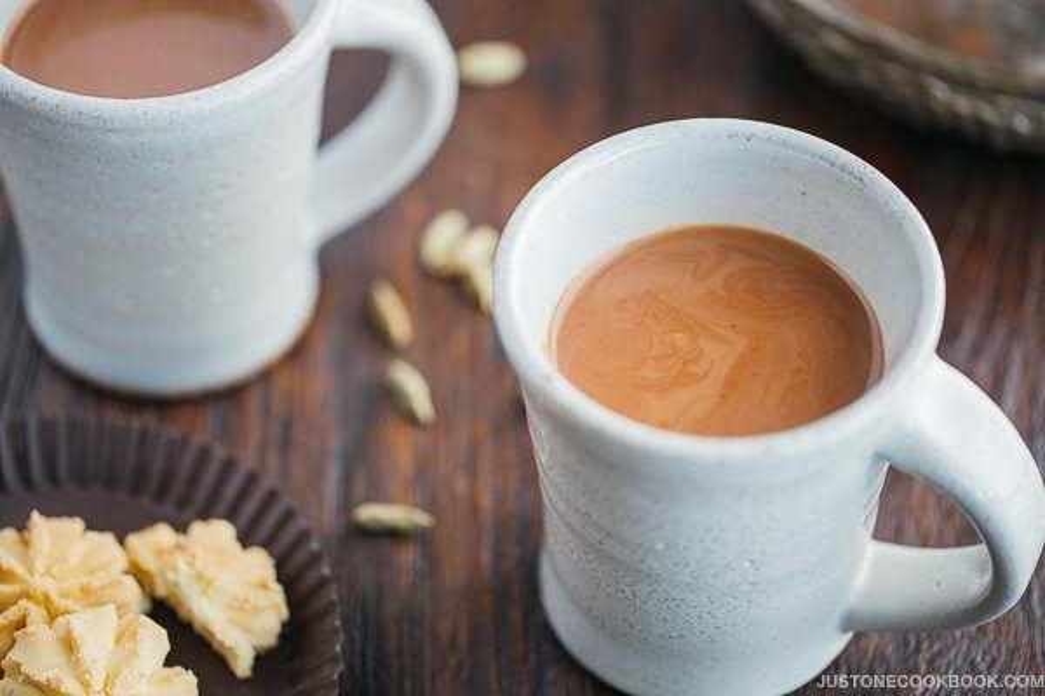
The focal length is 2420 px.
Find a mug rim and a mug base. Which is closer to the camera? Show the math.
Mug rim: at (688, 442), depth ≈ 42.2 cm
Mug base: at (173, 378), depth ≈ 55.5 cm
Compare the depths: 42.2 < 55.5
Answer: mug rim
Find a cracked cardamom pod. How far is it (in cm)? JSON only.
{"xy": [391, 519], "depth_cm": 53.0}
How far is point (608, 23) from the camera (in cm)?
63.1
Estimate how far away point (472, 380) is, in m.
0.56
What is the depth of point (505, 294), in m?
0.44
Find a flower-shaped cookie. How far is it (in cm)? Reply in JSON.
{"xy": [215, 587], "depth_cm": 48.8}
